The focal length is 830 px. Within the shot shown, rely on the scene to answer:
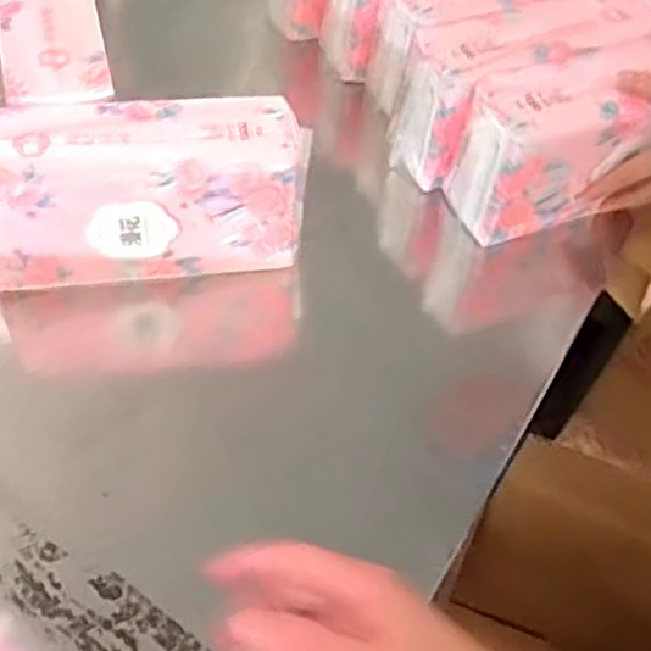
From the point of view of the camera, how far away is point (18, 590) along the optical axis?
54.3cm

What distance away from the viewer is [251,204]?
0.658 meters

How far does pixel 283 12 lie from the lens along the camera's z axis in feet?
2.955

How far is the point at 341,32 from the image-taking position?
2.833ft

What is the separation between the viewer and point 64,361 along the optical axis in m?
0.752

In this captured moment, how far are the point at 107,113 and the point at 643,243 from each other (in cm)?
54.4

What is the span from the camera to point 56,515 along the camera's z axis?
0.576 meters

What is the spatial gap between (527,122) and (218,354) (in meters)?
0.349

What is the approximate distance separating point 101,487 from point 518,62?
0.495 meters

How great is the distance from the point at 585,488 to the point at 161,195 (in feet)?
1.236

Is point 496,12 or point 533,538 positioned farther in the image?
point 496,12

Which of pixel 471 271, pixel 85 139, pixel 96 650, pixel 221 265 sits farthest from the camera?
pixel 471 271

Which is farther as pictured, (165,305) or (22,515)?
(165,305)

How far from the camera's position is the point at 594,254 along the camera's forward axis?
32.78 inches

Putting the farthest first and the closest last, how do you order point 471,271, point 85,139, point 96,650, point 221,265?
point 471,271 > point 221,265 > point 85,139 > point 96,650

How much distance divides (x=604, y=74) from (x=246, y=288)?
361 millimetres

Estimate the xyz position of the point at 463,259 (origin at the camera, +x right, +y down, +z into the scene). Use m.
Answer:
(0.131, -0.064, 0.791)

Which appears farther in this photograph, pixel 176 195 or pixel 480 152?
pixel 480 152

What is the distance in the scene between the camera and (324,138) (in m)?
0.985

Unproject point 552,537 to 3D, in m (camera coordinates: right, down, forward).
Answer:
(0.178, 0.166, 0.662)

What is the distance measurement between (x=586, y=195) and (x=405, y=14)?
0.238m

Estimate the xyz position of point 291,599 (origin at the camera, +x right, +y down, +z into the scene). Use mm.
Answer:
(-16, 125, 380)

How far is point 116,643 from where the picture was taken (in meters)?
0.530
